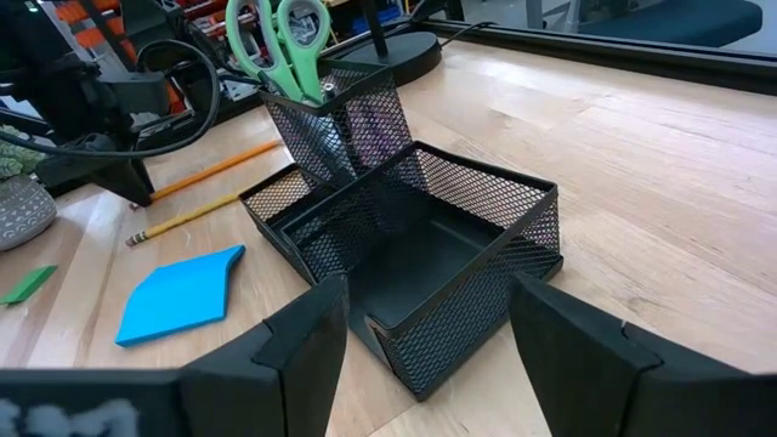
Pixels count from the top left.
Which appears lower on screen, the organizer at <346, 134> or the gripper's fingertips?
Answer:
the gripper's fingertips
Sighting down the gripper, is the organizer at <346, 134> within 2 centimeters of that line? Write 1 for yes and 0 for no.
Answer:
0
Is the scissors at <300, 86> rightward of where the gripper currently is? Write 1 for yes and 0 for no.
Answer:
0
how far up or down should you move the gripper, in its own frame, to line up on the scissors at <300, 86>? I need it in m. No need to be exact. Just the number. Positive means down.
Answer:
-0.05
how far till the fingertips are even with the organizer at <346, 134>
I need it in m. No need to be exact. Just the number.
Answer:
0.14
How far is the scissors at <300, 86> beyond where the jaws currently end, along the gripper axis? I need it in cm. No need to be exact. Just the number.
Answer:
20
